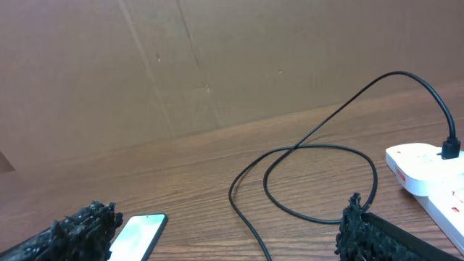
Q: Along the gripper's pointing direction, would the white adapter lie beyond a 300 mm advance? Format: JSON
A: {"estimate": false}
Q: which way to nudge the arm for the white adapter, left or right
Format: JSON
A: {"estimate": "right"}
